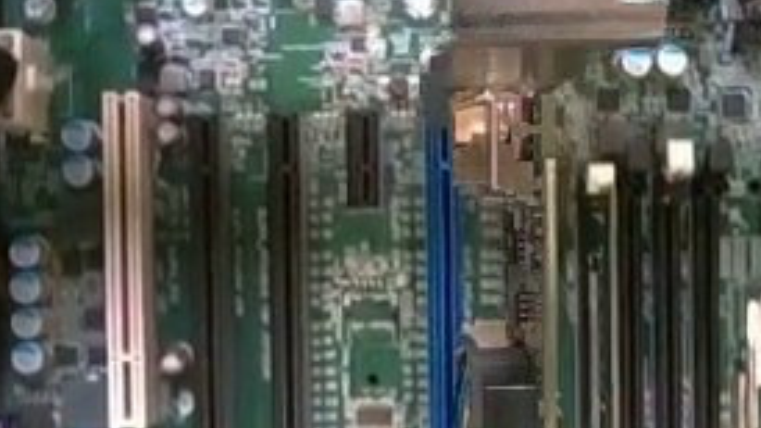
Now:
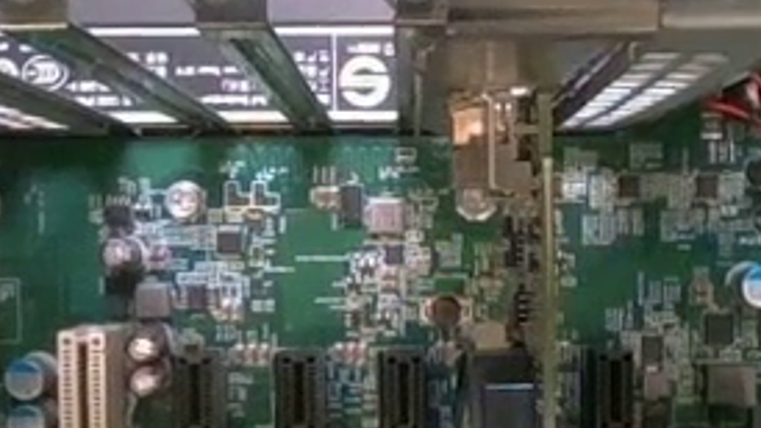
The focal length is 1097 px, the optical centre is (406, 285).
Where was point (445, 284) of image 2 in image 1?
[398, 67]
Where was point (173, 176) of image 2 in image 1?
out of view
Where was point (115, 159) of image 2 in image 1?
out of view
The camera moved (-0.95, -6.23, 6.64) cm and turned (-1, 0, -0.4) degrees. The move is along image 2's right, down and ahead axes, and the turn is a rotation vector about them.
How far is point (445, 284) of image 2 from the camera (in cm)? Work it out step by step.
Match in image 1: (398, 67)
Lens distortion: small
Corrected for the turn = (398, 67) rotated by (1, 0, 0.4) degrees = (400, 47)
Shift in y = 47 - 284 = -237 px
Pixels from centre = 47 - 285 = -238 px
Depth = (focal length * move down - pixels from centre * move ahead) / shift = (1097 * (-6.23) - (-238) * 6.64) / (-237) = (-6834.31 - (-1580.32)) / (-237) = -5253.99 / (-237) = 22.2 cm
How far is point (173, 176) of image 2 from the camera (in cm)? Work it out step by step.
Match in image 1: out of view, so can't triangulate
Depth ≈ 22.2 cm
